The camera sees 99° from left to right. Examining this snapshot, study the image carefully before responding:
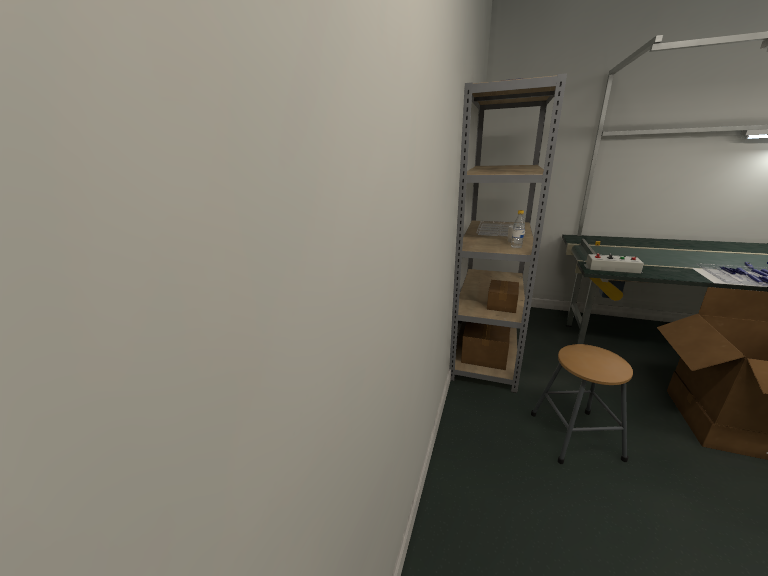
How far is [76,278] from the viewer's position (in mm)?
204

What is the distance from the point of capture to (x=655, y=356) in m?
2.50

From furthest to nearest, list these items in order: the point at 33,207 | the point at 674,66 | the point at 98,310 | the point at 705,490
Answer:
the point at 674,66 → the point at 705,490 → the point at 98,310 → the point at 33,207

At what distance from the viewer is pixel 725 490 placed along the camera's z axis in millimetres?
1531

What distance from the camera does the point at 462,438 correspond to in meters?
1.85

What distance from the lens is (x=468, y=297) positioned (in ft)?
7.67

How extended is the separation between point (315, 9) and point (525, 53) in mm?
2914

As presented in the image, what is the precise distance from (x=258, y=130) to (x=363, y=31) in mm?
339

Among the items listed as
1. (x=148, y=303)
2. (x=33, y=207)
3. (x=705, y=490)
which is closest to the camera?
(x=33, y=207)

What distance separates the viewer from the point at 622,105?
2520 millimetres

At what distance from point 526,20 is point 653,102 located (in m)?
1.14

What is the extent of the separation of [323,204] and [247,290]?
0.19 m

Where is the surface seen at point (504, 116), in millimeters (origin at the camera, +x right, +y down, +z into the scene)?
(1025, -1459, 2800)

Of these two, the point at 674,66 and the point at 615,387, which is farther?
the point at 674,66

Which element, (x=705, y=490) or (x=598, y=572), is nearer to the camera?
(x=598, y=572)

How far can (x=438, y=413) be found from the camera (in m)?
1.90

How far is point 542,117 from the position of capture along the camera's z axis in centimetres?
230.3

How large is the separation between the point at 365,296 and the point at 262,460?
1.132 ft

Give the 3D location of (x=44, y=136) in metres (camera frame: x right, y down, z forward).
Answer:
(-0.189, -0.084, 0.183)

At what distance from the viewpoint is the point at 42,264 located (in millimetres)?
188

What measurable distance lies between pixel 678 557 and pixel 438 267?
4.844 ft

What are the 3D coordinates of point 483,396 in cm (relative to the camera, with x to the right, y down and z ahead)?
(65.2, 71.1, 215.7)
